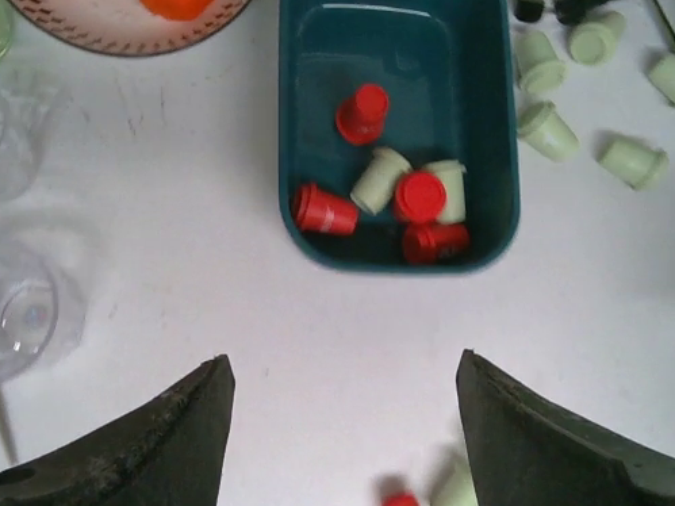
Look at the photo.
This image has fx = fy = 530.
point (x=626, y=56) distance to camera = 49 centimeters
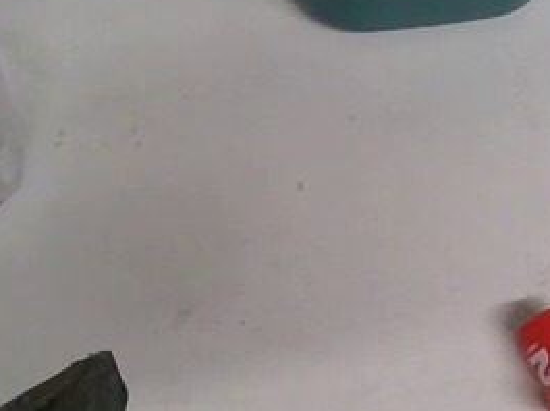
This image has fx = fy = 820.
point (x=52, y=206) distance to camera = 39 centimeters
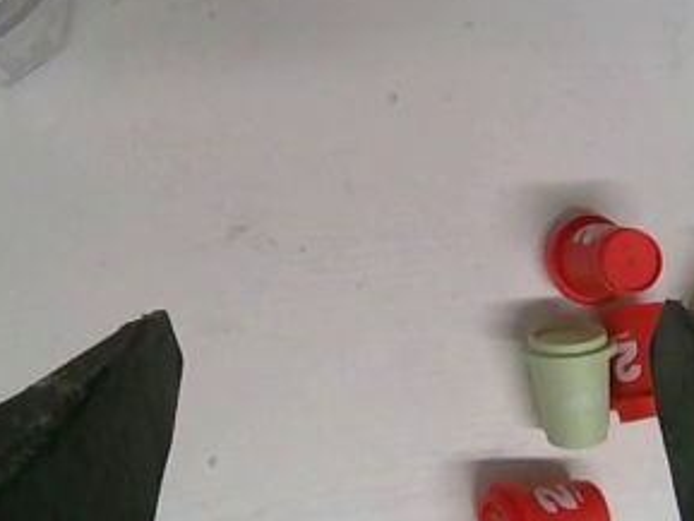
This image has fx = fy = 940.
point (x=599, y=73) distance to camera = 40 centimeters
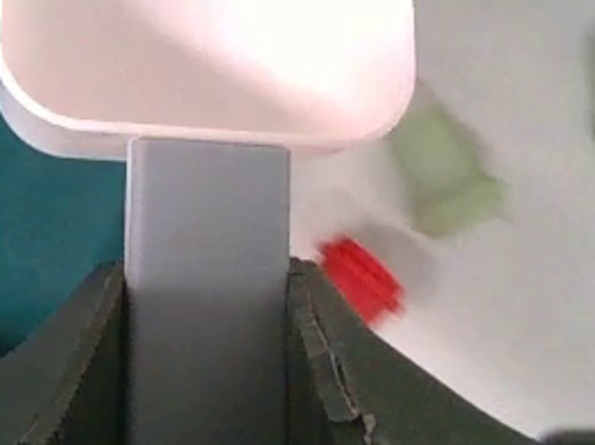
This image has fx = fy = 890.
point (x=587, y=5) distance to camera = 38 centimeters
